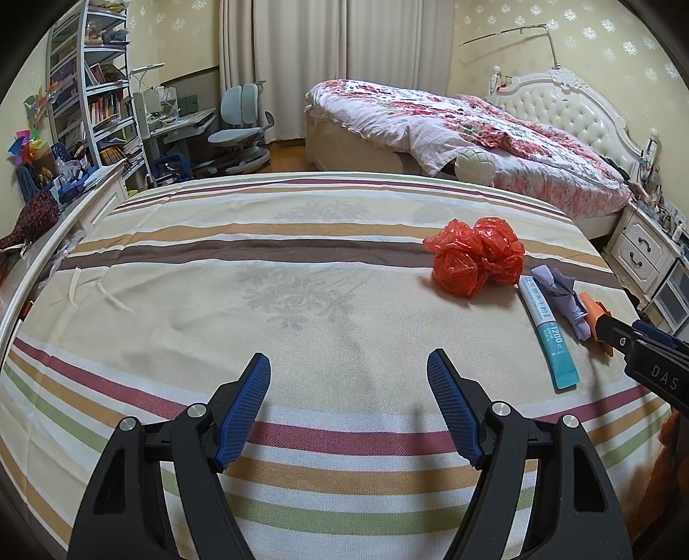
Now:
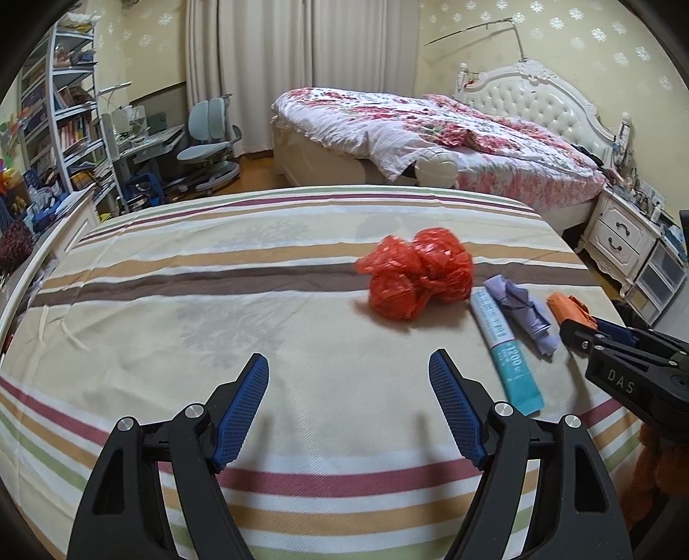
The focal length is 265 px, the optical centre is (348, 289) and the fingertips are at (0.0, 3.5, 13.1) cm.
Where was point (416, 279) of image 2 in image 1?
[478, 259]
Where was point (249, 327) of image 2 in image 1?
[318, 293]
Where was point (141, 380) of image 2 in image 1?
[197, 340]
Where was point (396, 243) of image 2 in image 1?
[462, 226]
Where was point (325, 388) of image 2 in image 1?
[397, 351]
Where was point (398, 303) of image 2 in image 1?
[462, 280]
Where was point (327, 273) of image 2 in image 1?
[391, 250]
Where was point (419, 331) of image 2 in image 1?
[477, 307]
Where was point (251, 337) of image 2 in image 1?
[320, 302]
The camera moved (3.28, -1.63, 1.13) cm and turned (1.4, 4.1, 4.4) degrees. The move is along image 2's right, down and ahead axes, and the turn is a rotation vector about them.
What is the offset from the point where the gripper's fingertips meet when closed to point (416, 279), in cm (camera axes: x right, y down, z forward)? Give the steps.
In image 1: (478, 259)
Lens distortion: too large to triangulate
Depth by eye ≈ 15.9 cm
Right of the camera ≈ 4.2 cm
Down from the camera ≈ -0.7 cm
From the fingertips = (right, down, depth) - fingertips = (4.2, -0.7, 15.9) - (0.0, 3.5, 13.1) = (4.2, -4.2, 2.8) cm
If I closed now, would that point be between the fingertips? no
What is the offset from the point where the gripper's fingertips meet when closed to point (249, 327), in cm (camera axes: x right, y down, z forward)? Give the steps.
In image 1: (318, 293)
Lens distortion: too large to triangulate
Depth by eye ≈ 16.3 cm
Right of the camera ≈ -6.4 cm
Down from the camera ≈ 2.5 cm
From the fingertips = (right, down, depth) - fingertips = (-6.4, 2.5, 16.3) - (0.0, 3.5, 13.1) = (-6.4, -1.0, 3.2) cm
If I closed now, would that point be between the fingertips? no
